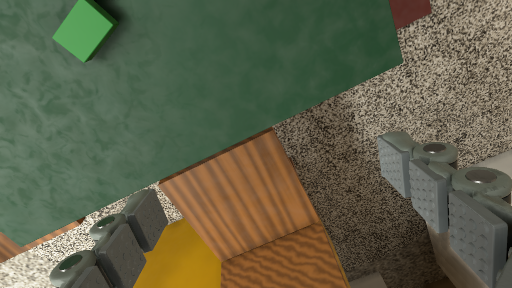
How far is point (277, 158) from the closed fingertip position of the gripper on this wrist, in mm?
857

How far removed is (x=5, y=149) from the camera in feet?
1.95

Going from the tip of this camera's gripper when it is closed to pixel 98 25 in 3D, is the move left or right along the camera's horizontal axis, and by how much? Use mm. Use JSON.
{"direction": "left", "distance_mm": 269}

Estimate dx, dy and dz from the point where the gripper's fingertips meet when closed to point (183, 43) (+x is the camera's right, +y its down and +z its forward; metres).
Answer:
(-0.139, -0.205, 0.376)

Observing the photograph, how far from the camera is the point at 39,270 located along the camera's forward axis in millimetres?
1781

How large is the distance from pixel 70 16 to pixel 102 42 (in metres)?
0.06

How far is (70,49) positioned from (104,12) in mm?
87

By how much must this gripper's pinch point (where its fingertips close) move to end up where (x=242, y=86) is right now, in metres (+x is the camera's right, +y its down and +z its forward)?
(-0.032, -0.135, 0.421)

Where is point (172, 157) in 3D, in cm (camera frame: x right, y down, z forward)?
(-18.6, 3.0, 63.1)

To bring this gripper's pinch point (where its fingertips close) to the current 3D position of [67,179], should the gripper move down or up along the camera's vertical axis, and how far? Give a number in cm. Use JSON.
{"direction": "down", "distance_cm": 6.0}

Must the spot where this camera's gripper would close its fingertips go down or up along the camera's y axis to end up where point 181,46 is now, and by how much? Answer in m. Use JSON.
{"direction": "up", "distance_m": 0.201}

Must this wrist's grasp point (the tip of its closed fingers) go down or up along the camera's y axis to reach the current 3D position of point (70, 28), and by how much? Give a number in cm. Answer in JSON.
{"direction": "up", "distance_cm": 21.2}

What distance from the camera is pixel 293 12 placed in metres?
0.52

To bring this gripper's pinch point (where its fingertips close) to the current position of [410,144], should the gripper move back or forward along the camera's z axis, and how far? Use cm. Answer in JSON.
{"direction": "back", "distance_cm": 2.9}

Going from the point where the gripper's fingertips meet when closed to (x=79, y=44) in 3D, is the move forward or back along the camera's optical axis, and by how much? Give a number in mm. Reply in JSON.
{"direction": "forward", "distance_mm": 337}

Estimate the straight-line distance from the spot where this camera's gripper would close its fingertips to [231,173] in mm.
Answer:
877

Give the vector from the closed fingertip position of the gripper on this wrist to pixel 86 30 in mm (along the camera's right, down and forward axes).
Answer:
(-290, -210, 328)

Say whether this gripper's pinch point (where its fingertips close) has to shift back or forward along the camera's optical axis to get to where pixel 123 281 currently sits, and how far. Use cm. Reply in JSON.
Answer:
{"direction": "back", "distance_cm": 3.7}

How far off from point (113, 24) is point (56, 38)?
100 mm

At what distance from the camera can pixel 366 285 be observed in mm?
1983
